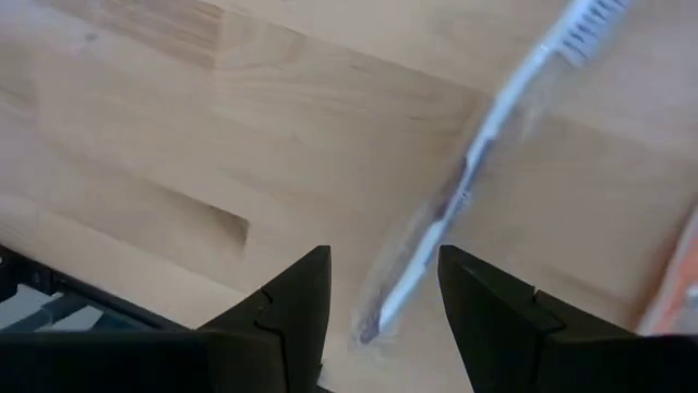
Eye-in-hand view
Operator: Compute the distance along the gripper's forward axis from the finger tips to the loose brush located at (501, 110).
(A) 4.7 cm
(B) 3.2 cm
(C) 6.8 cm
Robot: A
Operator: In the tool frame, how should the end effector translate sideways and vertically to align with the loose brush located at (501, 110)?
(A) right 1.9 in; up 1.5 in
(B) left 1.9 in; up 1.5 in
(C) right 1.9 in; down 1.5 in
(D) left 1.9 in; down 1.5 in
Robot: A
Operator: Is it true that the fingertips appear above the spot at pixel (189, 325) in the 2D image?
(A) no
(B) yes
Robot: B
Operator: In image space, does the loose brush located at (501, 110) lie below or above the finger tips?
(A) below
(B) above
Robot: B
